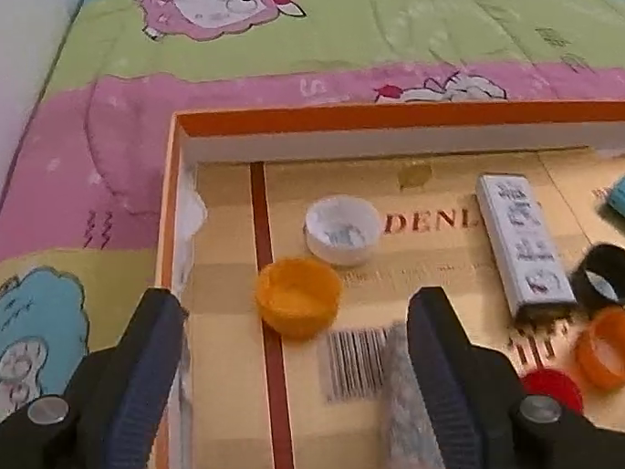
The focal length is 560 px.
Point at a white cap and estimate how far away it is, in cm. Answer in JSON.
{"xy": [340, 231], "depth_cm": 22.5}
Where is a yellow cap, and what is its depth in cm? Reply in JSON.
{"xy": [297, 294], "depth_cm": 20.0}
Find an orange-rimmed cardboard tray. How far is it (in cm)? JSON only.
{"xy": [432, 116], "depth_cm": 26.1}
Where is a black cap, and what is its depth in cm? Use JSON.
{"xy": [609, 275], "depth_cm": 20.5}
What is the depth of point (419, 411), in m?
0.157
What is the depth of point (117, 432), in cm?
7.4
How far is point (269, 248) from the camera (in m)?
0.228
